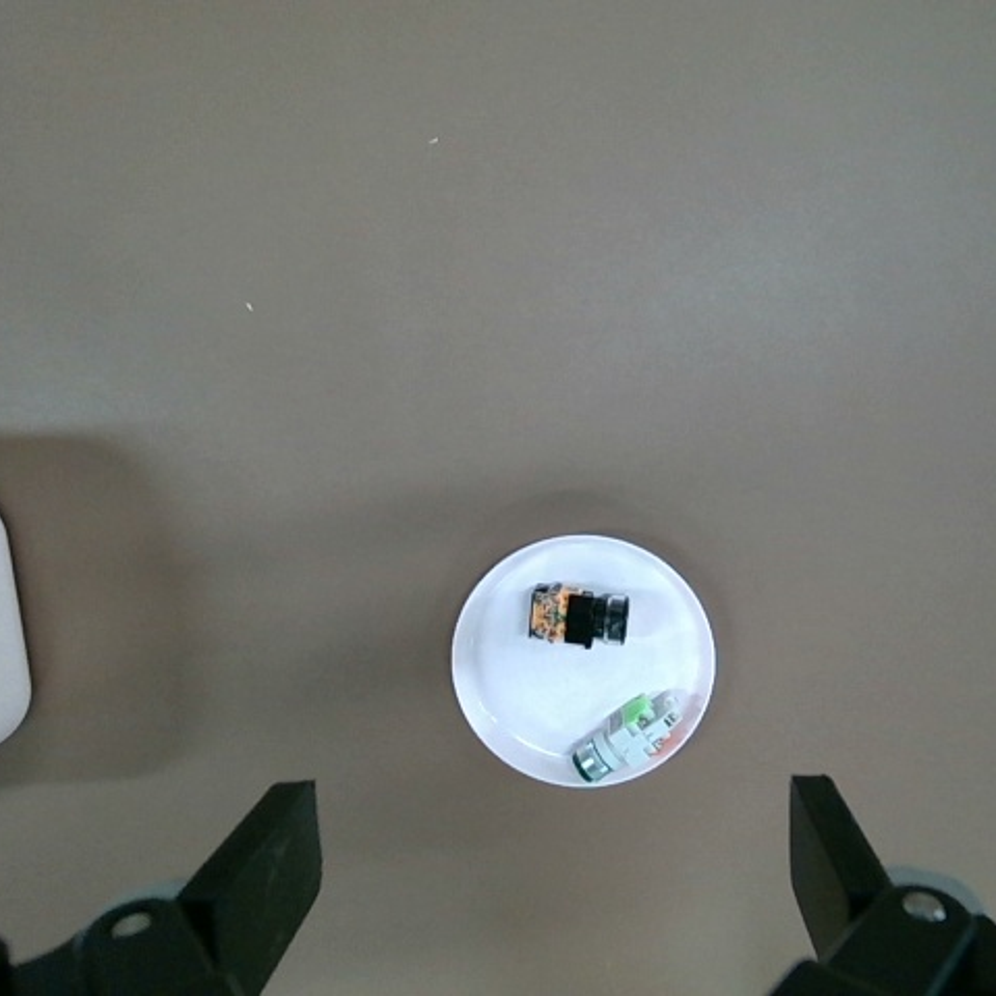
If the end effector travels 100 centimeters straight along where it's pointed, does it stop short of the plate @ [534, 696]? No.
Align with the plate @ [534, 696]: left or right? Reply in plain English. Compared with the jaws, the plate @ [534, 696] is off to the left.
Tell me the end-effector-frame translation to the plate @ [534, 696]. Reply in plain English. In the end effector's own frame, reaching the plate @ [534, 696] takes a move of 3.8 centimeters to the left, 12.9 centimeters down and 40.5 centimeters forward.
